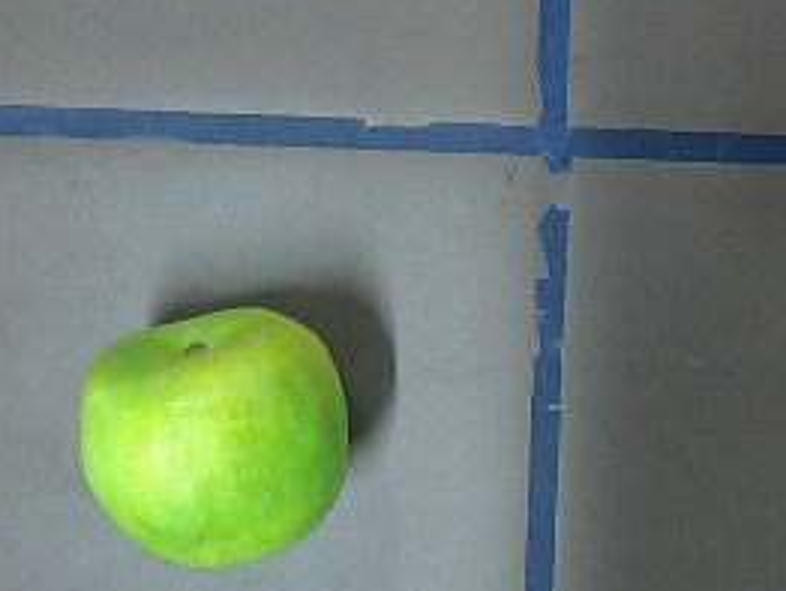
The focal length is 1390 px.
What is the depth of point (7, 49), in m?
0.455
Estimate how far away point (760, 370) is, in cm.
47.5
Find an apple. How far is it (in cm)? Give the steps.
Position in the image: (211, 412)
Endpoints: (84, 471), (347, 410)
Span in the image = sqrt((347 - 84)^2 + (471 - 410)^2) = 270 px
Physical span: about 8.0 cm
Depth = focal length * physical span / span in the image = 1390 * 8.0 / 270 = 41.2 cm
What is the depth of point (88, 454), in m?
0.416
